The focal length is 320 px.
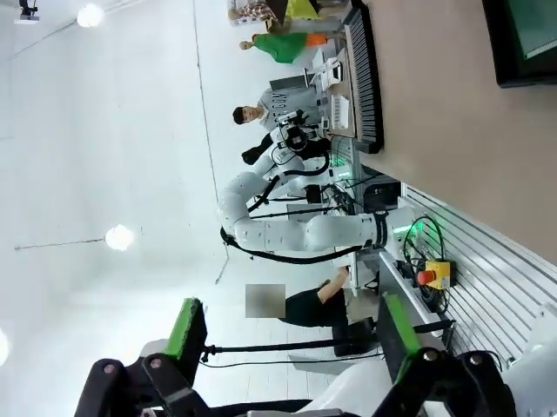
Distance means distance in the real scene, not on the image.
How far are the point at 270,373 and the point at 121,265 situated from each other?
13.780ft

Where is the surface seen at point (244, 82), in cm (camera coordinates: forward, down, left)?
(506.2, -228.5, 61.7)

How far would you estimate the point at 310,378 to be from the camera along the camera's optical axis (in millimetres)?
3127

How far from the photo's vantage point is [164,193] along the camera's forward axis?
5541 mm

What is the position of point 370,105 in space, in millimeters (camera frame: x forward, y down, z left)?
(880, -331, -272)

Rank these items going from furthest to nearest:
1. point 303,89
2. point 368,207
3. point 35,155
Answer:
point 35,155 > point 303,89 > point 368,207

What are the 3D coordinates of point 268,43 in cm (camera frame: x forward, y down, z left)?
(455.0, -279.0, 18.5)

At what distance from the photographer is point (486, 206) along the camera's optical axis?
395 mm

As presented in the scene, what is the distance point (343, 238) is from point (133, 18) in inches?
219.19

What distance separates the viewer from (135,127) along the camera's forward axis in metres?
5.034

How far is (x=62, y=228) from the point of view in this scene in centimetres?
508.3

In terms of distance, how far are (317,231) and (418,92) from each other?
585mm

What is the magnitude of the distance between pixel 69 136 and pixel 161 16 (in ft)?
9.055

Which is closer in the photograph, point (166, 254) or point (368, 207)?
point (368, 207)

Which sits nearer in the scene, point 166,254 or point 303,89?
point 303,89

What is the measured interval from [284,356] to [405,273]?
2.612 meters

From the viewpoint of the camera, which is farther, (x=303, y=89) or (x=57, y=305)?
(x=57, y=305)

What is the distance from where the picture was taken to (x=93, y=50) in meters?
4.382

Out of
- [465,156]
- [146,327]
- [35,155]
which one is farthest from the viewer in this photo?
[35,155]

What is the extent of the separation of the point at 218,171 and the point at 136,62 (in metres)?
2.517

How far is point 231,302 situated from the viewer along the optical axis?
453.0 cm

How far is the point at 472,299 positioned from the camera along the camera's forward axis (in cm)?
67.9

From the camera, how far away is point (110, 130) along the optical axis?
4.966 m
